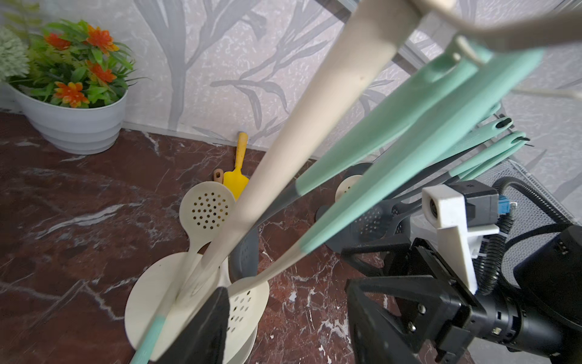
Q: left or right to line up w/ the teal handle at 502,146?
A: right
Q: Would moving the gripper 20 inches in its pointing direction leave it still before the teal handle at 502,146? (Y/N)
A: N
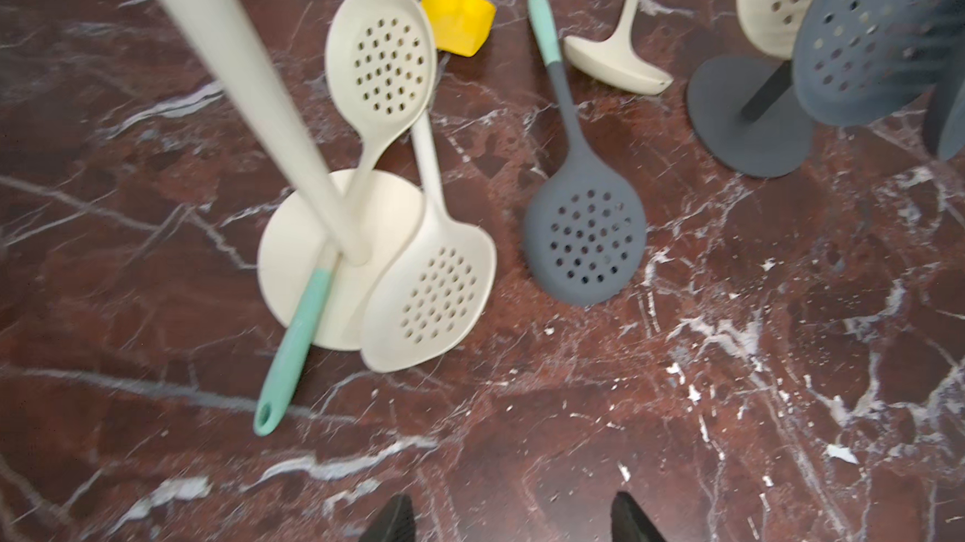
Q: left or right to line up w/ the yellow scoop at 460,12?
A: left
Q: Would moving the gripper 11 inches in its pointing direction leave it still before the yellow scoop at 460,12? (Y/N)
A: Y
